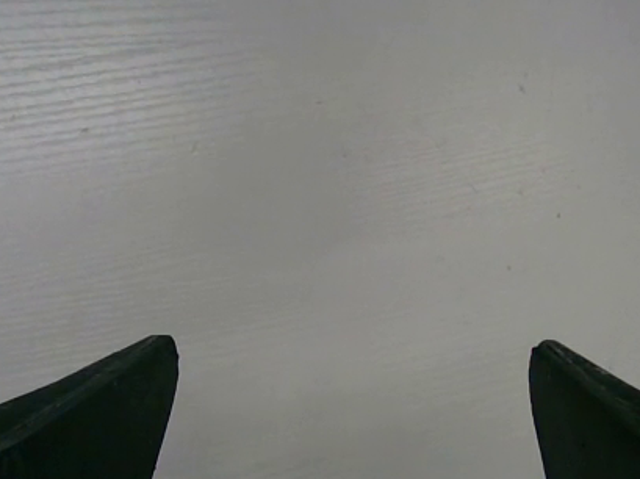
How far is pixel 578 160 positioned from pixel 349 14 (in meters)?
0.138

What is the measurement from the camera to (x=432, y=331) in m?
0.297

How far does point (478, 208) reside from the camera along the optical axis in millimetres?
303

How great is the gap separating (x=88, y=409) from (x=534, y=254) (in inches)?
9.97

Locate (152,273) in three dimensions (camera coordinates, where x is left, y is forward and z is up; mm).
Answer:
(72, 273, -15)

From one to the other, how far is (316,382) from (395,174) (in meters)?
0.106

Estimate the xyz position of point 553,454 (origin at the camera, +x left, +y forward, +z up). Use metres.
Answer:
(-0.049, 0.122, -0.045)

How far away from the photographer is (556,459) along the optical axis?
0.119 metres

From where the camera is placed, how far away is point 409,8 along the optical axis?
0.978 feet

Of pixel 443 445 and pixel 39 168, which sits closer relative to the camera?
pixel 39 168

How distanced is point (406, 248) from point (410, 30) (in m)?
0.104

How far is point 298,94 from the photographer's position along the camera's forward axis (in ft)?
0.942

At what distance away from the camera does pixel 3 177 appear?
10.35 inches

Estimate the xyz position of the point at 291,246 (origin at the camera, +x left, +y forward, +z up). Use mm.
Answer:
(13, 285, -4)

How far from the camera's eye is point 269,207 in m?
0.283

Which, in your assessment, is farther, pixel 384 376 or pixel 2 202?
pixel 384 376

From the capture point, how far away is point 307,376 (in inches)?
11.21

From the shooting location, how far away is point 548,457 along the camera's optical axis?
4.90 inches

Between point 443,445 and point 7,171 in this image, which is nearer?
point 7,171

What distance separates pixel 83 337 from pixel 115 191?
0.209 feet
